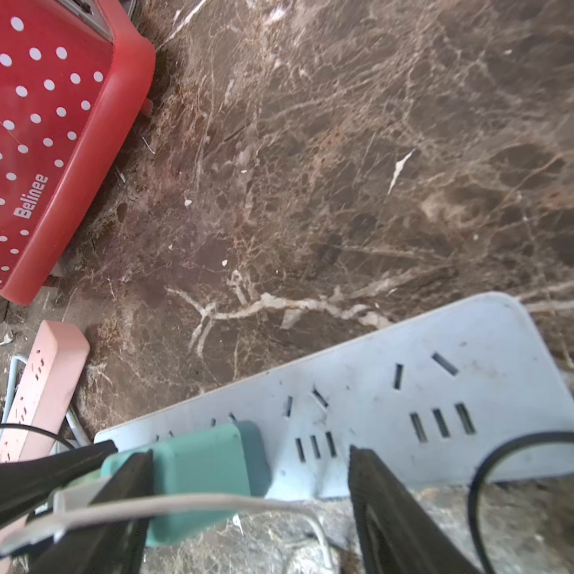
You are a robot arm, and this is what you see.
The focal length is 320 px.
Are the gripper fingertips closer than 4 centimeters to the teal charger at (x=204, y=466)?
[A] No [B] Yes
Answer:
[B] Yes
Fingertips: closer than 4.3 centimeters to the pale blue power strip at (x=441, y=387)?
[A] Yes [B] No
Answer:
[B] No
